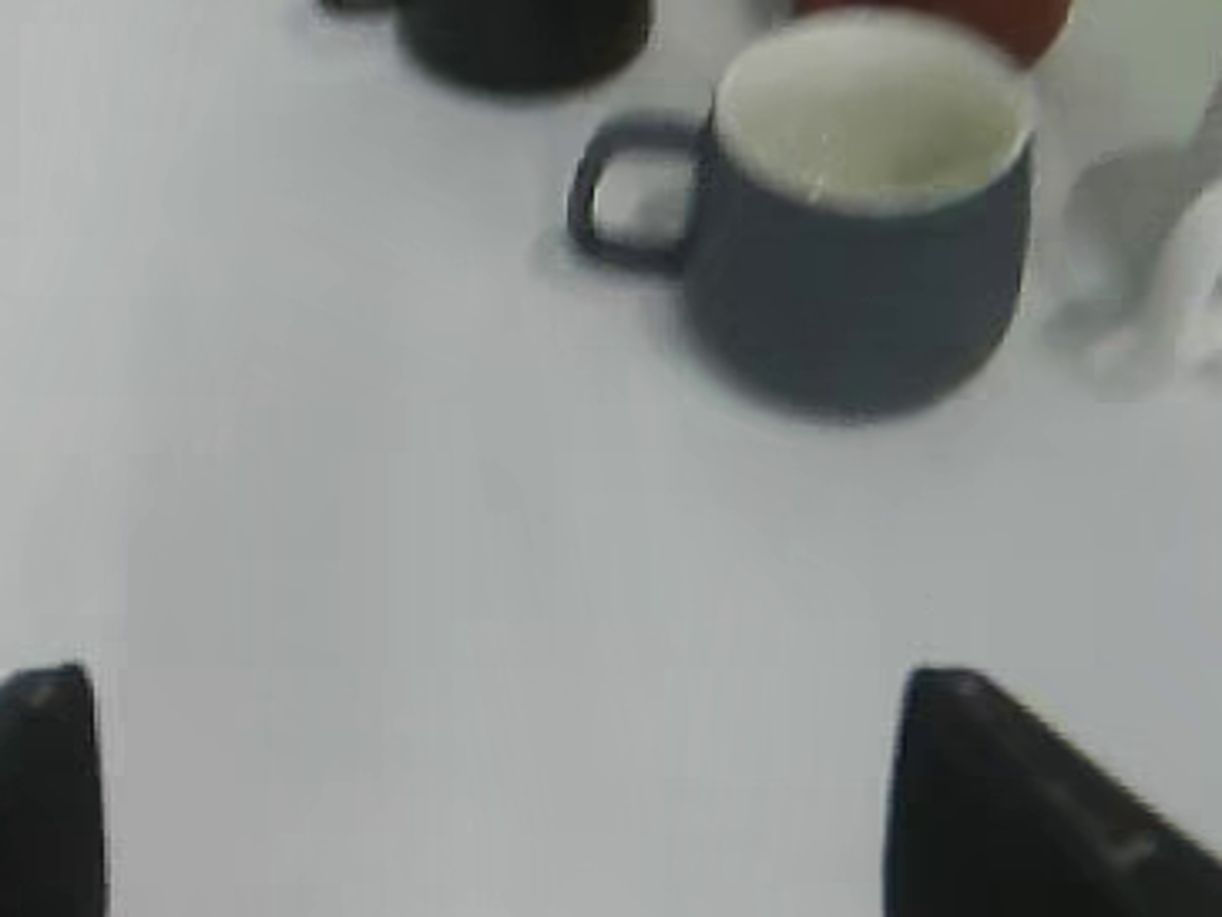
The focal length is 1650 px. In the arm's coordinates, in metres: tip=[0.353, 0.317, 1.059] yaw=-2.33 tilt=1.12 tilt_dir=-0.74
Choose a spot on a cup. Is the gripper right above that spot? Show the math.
Cup: at (847, 213)
Going straight down, the gripper lands: below the picture
Error right in the picture ~ 0.082 m
Error up in the picture ~ 0.231 m
Picture right, in the arm's axes = (cos(yaw), sin(yaw)) = (cos(-2.33), sin(-2.33)) = (-0.688, -0.725)
Picture up, in the arm's axes = (-sin(yaw), cos(yaw)) = (0.725, -0.688)
Move = error right * picture right + error up * picture up = 0.082 * (-0.688, -0.725) + 0.231 * (0.725, -0.688) = (0.111, -0.218) m
Goal = tip + move = (0.353, 0.317) + (0.111, -0.218) = (0.464, 0.099) m
Length of the move = sqrt(0.111**2 + (-0.218)**2) = 0.245 m
Lined up (within 0.02 m)? 0.245 >= 0.02, so no
